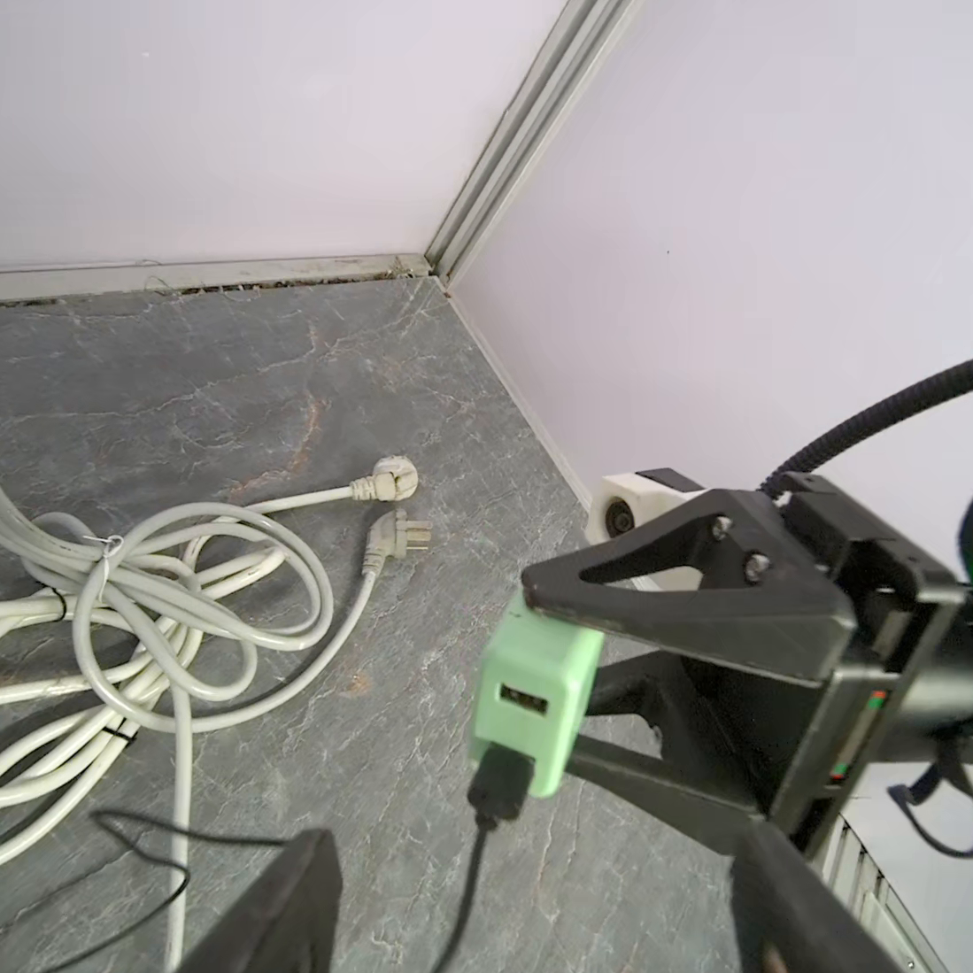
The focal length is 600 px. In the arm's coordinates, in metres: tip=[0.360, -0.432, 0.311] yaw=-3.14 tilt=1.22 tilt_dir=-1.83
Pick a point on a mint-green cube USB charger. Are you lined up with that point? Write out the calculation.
Mint-green cube USB charger: pixel (532, 701)
Where the gripper would land if it went straight down: (179, 968)
Offset right in the image ≈ 0.019 m
Offset up in the image ≈ 0.038 m
Image right, in the arm's axes = (cos(yaw), sin(yaw)) = (cos(-3.14), sin(-3.14)) = (-1.000, -0.002)
Image up, in the arm's axes = (-sin(yaw), cos(yaw)) = (0.002, -1.000)
Move = offset right × image right + offset up × image up = 0.019 × (-1.000, -0.002) + 0.038 × (0.002, -1.000) = (-0.019, -0.038) m
New position = tip + move = (0.360, -0.432) + (-0.019, -0.038) = (0.341, -0.470) m
Length of the move = √((-0.019)² + (-0.038)²) = 0.042 m
Lined up (within 0.02 m)? 0.042 ≥ 0.02, so no
